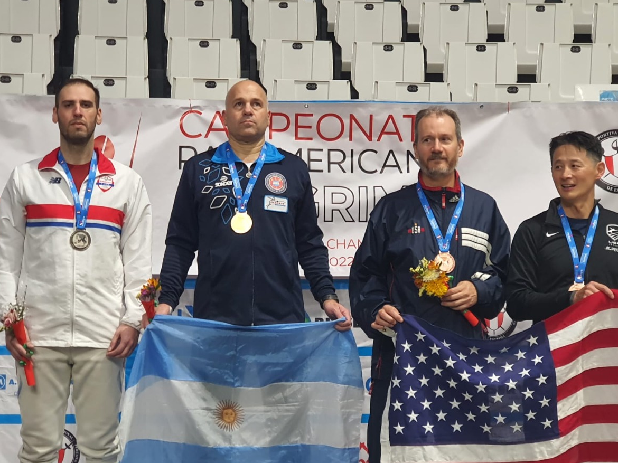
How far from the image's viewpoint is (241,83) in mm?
3652

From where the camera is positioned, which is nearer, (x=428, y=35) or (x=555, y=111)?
(x=555, y=111)

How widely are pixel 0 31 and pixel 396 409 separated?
580cm

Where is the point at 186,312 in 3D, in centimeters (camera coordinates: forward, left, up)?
(510, 78, -52)

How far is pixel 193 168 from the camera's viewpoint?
12.1 ft

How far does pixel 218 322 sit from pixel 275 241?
433mm

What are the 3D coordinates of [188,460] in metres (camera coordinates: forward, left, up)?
(3.44, 0.52, -0.98)

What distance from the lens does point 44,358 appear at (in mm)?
3528

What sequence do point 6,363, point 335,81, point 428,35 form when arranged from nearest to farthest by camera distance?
point 6,363
point 335,81
point 428,35

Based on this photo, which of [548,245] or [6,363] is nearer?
[548,245]

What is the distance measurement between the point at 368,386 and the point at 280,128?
1.74 metres

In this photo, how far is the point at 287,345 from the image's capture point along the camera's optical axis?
11.7 ft

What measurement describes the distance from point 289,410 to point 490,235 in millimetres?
1204

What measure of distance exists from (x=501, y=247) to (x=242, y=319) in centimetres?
122

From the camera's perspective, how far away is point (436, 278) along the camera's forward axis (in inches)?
135

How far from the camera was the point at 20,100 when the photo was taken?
16.0ft

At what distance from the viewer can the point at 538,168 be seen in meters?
5.06

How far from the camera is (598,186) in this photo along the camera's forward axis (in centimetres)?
507

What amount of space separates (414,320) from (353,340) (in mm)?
332

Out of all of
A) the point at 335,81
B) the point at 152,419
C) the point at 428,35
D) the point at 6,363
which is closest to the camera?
the point at 152,419

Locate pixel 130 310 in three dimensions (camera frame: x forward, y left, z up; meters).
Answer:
(3.60, 0.80, -0.35)

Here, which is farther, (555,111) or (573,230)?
(555,111)

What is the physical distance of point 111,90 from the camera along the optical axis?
632 centimetres
